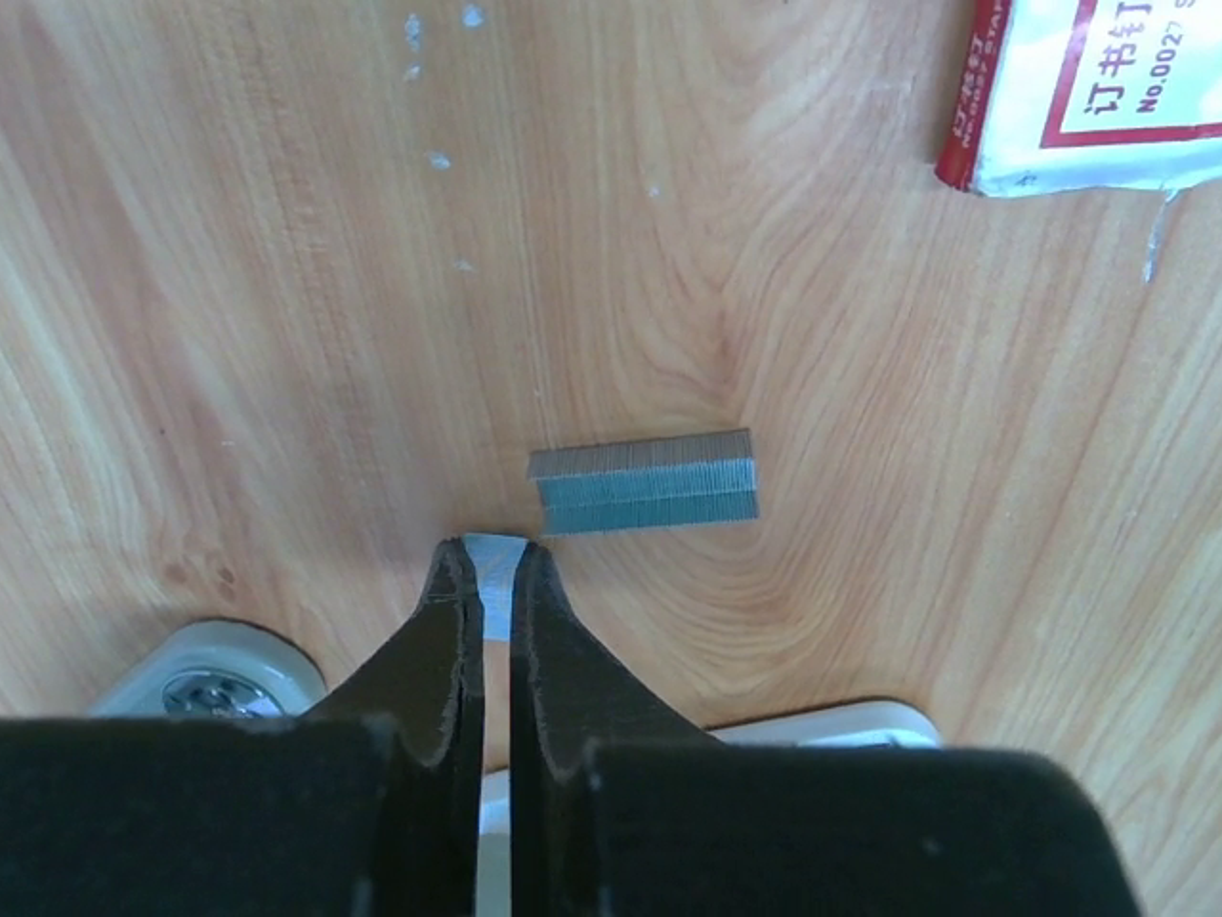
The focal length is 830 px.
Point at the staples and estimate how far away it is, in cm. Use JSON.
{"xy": [644, 480], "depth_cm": 13.3}
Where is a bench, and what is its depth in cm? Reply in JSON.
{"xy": [65, 287], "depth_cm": 13.1}
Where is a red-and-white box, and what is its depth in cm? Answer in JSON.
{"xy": [1135, 86], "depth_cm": 8.3}
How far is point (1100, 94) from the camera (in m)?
0.084
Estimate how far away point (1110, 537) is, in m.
0.133
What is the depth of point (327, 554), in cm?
16.0
